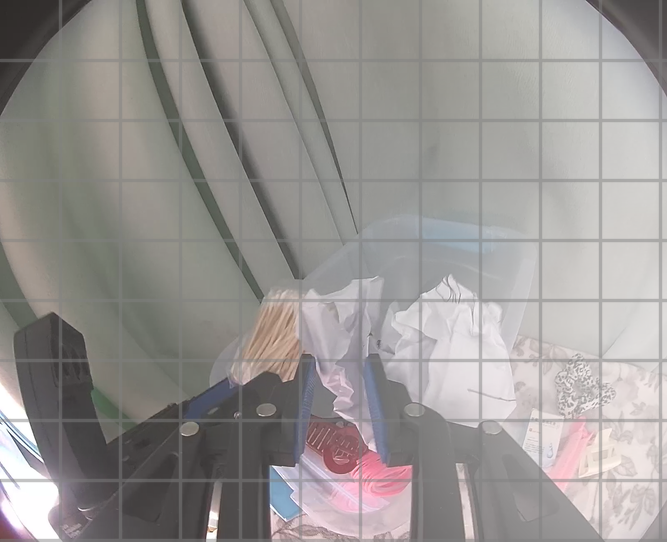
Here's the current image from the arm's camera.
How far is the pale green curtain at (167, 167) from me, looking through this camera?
18.2 cm
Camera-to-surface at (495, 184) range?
20.9 cm
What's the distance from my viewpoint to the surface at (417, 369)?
11.2 cm
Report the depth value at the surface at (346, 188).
30.7 cm
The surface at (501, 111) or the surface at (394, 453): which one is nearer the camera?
the surface at (394, 453)
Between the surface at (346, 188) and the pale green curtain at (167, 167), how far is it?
21.3 cm
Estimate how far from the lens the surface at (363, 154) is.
27.0 cm
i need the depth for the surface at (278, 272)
30.7 cm
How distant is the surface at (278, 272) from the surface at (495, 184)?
26.7 cm
